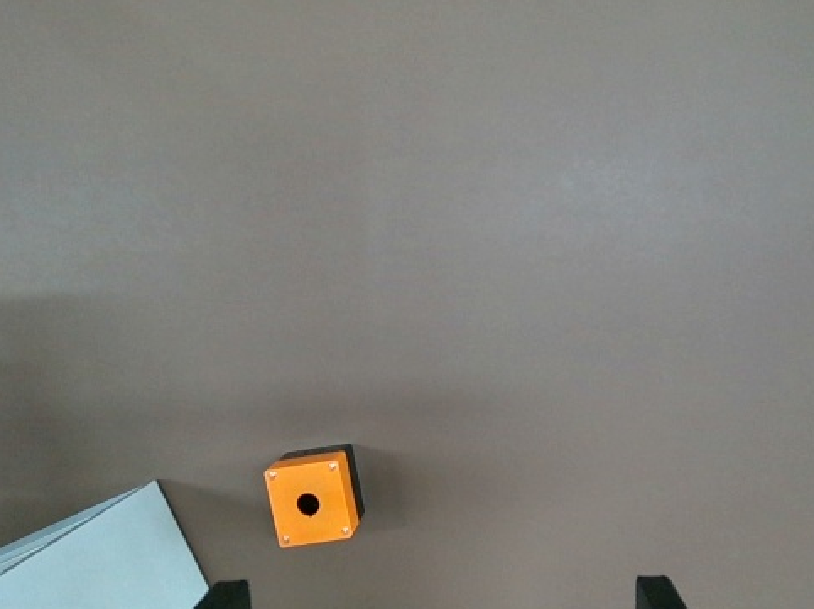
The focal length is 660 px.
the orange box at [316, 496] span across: 83 mm.
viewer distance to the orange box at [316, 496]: 611 mm.
